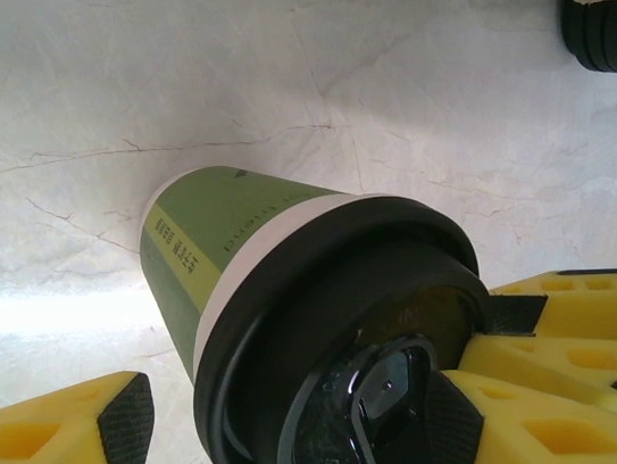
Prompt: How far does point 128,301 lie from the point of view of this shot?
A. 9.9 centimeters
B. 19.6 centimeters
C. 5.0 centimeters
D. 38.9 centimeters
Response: B. 19.6 centimeters

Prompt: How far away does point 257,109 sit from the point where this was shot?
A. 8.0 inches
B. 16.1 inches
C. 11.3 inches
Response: A. 8.0 inches

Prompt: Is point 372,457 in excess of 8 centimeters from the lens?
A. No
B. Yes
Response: B. Yes

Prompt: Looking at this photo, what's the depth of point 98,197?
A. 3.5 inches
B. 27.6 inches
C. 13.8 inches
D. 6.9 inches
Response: D. 6.9 inches

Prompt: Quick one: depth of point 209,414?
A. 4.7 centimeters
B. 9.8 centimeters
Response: B. 9.8 centimeters

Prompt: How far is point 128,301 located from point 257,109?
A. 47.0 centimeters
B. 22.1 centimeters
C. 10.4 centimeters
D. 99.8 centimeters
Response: C. 10.4 centimeters

